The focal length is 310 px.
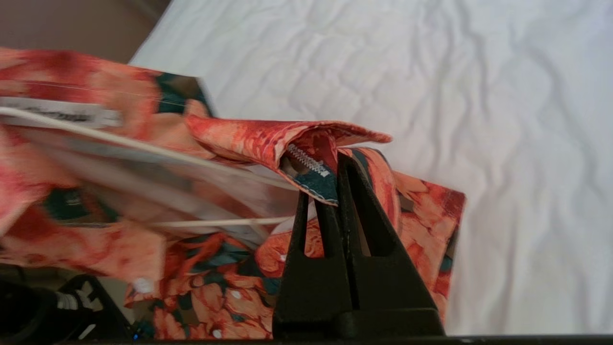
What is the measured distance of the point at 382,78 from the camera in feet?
1.344

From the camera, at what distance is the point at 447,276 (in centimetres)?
31.7

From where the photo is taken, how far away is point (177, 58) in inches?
26.31

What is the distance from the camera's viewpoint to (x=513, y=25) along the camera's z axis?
350mm

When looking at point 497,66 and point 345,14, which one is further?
point 345,14

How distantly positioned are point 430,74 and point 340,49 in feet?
0.467

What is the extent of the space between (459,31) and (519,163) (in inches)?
7.14

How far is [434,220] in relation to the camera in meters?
0.328

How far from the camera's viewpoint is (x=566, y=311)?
0.861ft

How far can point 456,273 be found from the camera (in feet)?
1.034

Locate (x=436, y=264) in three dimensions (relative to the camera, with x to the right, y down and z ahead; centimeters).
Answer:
(13.6, 9.7, 32.4)

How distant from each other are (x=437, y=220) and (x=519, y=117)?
0.137m

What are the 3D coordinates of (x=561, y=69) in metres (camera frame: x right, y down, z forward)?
(0.263, -0.106, 0.315)

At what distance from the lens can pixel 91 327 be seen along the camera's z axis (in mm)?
549

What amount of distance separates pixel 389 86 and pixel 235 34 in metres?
0.346

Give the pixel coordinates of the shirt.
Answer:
[72, 120]

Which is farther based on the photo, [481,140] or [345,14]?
[345,14]

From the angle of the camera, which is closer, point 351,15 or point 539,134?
point 539,134
